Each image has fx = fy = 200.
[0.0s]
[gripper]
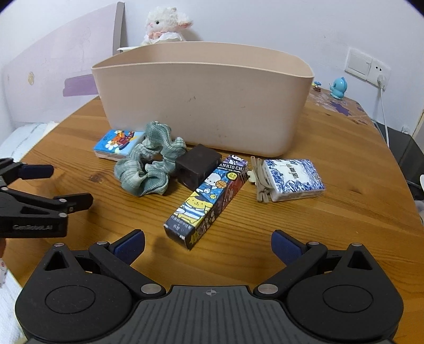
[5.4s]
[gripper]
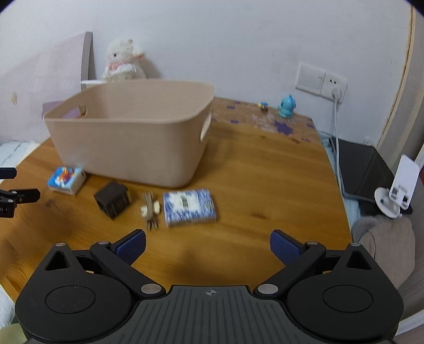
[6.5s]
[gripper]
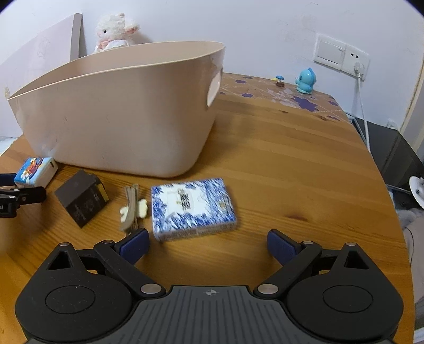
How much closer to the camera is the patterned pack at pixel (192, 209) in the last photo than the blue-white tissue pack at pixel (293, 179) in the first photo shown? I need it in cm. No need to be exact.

5 centimetres.

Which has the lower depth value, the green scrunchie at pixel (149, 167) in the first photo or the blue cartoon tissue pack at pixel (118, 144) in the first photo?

The green scrunchie.

